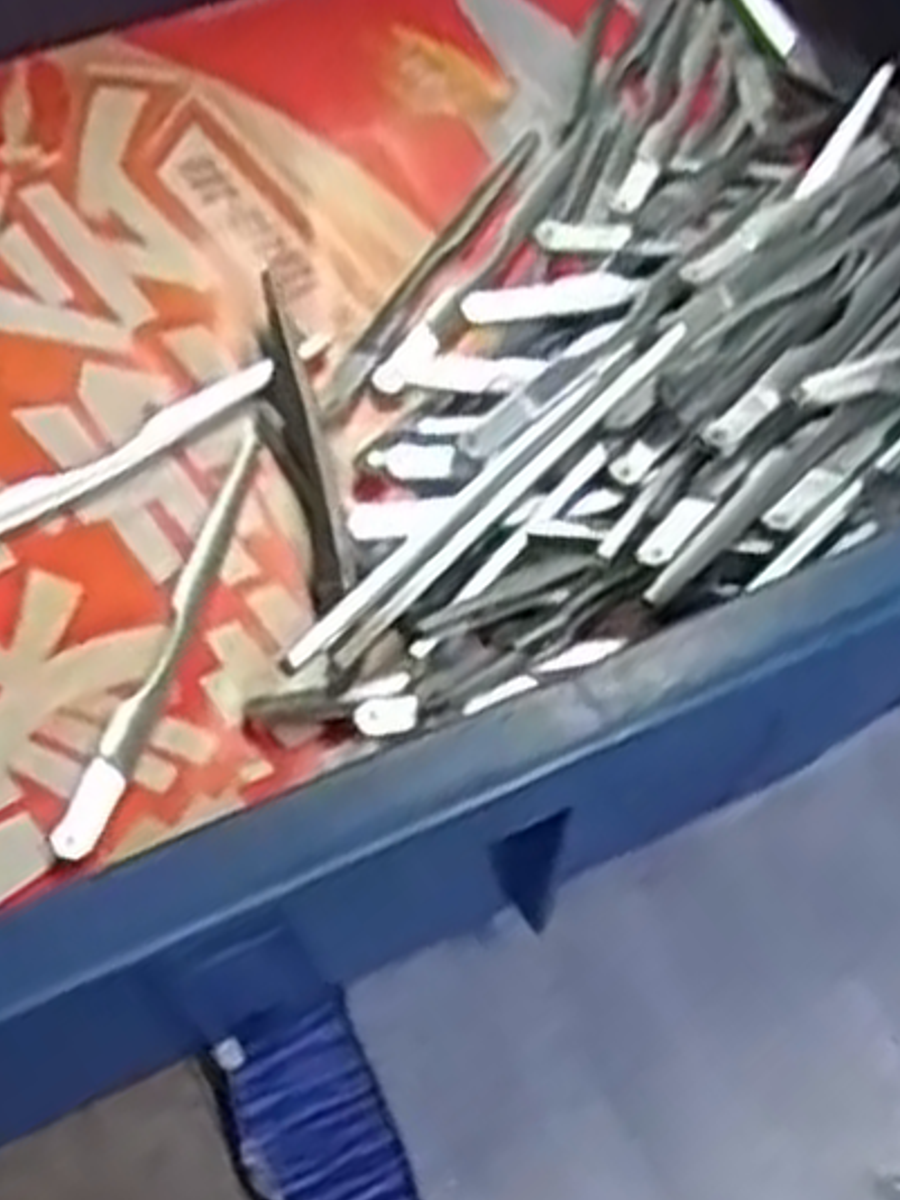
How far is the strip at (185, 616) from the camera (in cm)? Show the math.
Edges: (262, 445), (60, 863)
Real size ≈ 8.8 cm
Size in pixels = √((262 − 60)² + (863 − 445)²) = 464 px
Focal length ≈ 1730 px
Distance = focal length × real size / size in pixels = 1730 × 8.8 / 464 = 32.8 cm
